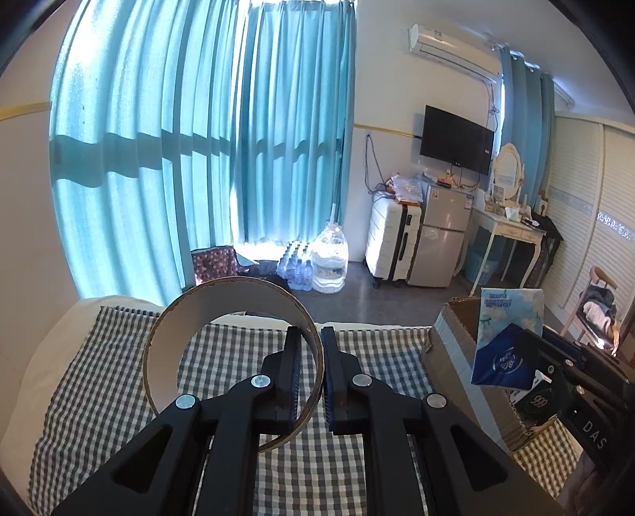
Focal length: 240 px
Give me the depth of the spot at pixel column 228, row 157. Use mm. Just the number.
1698
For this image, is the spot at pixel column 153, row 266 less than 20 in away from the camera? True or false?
False
